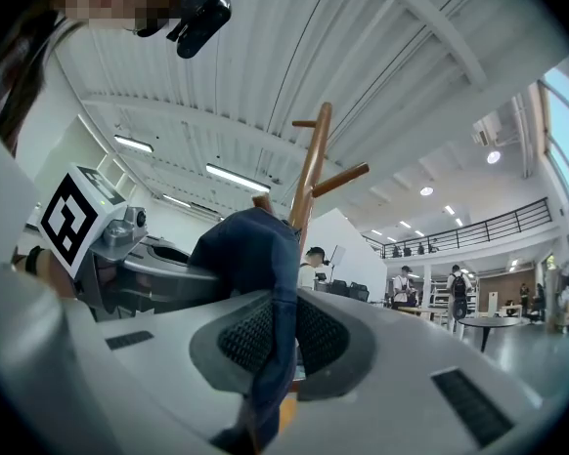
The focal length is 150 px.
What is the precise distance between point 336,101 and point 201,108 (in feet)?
5.652

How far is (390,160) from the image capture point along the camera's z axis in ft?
4.512

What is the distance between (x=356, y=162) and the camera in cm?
180.6

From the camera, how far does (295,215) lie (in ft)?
0.682

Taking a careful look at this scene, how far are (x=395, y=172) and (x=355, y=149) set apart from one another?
0.567 m

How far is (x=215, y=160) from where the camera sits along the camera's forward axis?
2598 millimetres

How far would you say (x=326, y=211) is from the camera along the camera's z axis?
2.830 meters

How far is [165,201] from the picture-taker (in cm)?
481.9

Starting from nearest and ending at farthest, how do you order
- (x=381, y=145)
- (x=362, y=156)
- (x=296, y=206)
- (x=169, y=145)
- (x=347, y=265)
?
1. (x=296, y=206)
2. (x=381, y=145)
3. (x=362, y=156)
4. (x=169, y=145)
5. (x=347, y=265)

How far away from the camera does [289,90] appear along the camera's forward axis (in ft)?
3.761

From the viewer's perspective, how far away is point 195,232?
512.4 centimetres

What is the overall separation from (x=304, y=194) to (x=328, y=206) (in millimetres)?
2652

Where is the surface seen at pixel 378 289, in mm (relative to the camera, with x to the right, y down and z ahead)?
(3542, 2377, 4810)

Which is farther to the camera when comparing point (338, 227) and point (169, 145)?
point (338, 227)

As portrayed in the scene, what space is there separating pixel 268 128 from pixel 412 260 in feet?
22.835

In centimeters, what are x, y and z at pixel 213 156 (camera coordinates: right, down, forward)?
(-135.9, -134.4, 249.2)

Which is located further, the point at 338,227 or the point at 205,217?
the point at 205,217

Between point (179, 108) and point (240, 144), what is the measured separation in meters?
1.053

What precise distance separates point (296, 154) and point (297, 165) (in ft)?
1.370

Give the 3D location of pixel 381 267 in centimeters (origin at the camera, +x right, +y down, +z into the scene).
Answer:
(383.8, 160.1, 514.7)

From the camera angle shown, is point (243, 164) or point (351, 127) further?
point (243, 164)

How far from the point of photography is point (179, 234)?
15.972ft

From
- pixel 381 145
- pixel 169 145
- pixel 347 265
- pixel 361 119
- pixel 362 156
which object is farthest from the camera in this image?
pixel 347 265
